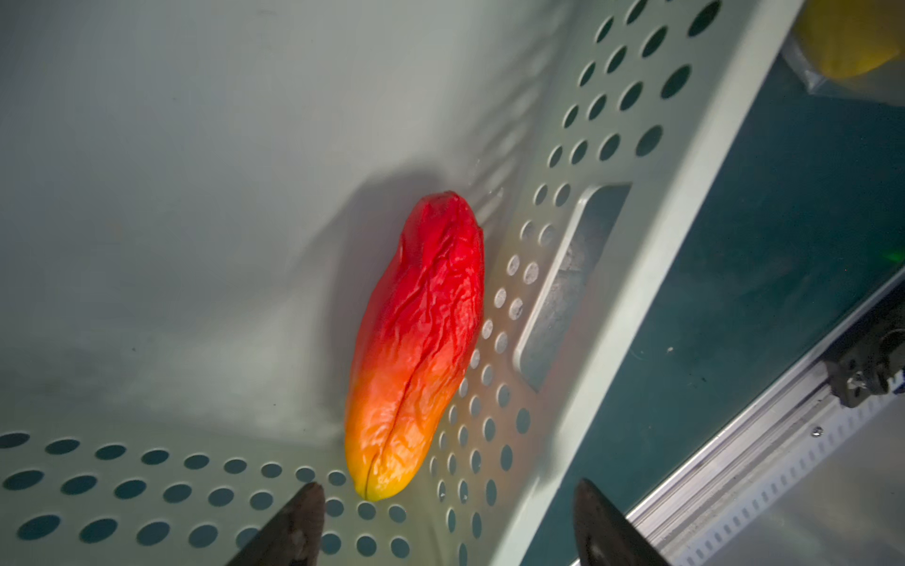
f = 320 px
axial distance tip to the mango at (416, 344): 4.0 cm
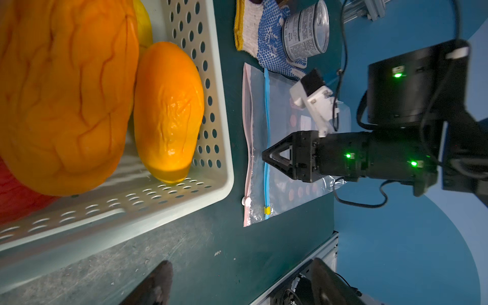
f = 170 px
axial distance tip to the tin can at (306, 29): 28.9 cm
